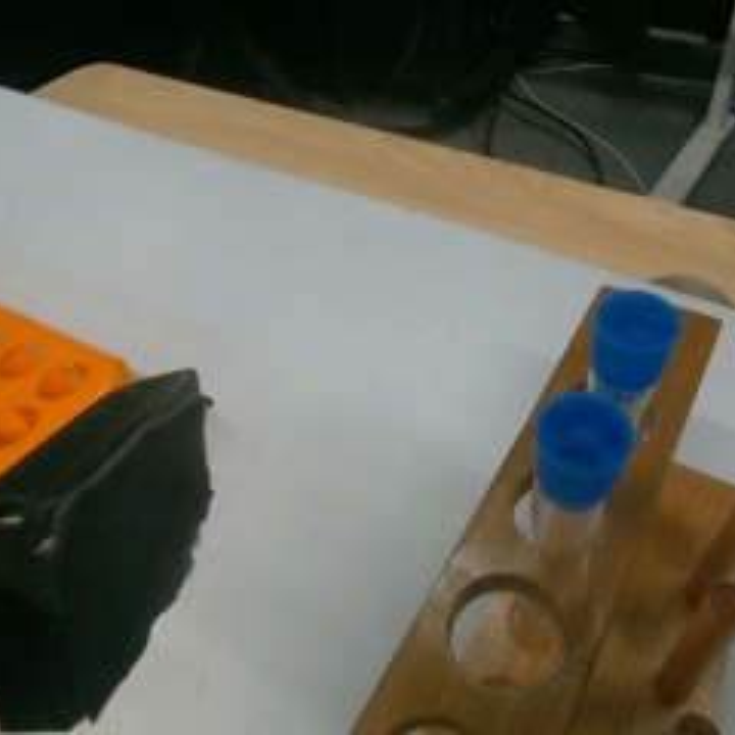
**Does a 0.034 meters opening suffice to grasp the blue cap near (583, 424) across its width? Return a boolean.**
True

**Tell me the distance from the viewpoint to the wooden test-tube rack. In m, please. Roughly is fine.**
~0.12 meters.

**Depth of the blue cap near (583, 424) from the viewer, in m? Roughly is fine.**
~0.11 meters.

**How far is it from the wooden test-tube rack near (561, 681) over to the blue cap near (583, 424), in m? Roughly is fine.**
~0.05 meters.

